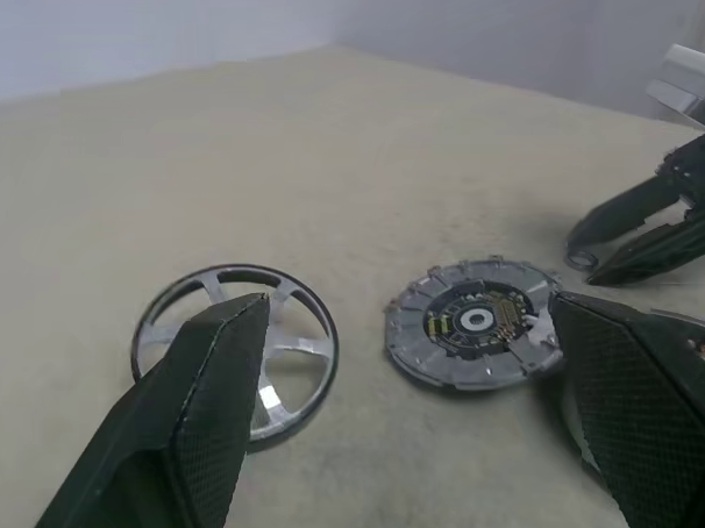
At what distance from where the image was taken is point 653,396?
0.214 feet

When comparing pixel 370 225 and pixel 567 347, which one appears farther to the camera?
pixel 370 225

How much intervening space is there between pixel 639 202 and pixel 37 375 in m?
0.306

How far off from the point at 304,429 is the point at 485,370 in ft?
0.242

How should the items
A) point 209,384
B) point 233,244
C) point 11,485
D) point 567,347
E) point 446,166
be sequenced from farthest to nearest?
1. point 446,166
2. point 233,244
3. point 11,485
4. point 567,347
5. point 209,384

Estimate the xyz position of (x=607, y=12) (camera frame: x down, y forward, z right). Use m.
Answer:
(-0.474, 0.850, 0.480)

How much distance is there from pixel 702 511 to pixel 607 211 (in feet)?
0.768

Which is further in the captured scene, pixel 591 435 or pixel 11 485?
pixel 11 485

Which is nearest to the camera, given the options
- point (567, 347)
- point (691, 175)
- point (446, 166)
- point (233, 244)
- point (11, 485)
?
point (567, 347)

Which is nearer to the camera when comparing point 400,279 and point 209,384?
point 209,384

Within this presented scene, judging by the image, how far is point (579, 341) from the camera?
0.090 meters

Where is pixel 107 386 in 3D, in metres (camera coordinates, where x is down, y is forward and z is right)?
(0.049, 0.183, -0.098)

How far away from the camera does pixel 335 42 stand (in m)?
0.835

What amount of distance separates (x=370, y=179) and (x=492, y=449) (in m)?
0.232

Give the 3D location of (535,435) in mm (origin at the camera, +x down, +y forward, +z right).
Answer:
(66, 173, 70)

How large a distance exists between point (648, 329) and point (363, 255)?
202mm

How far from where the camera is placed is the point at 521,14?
840mm

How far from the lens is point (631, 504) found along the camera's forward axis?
72mm

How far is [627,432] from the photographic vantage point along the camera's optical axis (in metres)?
0.071

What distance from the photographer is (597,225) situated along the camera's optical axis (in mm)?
260

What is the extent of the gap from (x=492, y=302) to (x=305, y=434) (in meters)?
0.102

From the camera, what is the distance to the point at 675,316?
0.210 metres

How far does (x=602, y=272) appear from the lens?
238 millimetres
